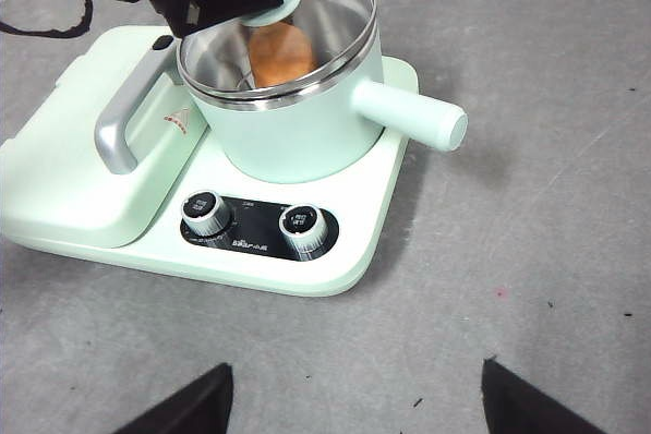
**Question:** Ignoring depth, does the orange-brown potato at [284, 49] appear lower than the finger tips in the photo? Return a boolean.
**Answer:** False

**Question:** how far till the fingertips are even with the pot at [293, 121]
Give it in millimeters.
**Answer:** 263

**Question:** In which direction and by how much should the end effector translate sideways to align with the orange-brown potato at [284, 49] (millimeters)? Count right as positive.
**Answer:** -54

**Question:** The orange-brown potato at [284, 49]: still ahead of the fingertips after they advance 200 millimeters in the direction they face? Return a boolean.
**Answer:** True

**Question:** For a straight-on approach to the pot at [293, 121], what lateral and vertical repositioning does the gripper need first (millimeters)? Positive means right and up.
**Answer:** [-45, 37]

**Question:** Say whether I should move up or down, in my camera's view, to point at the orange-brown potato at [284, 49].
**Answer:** up

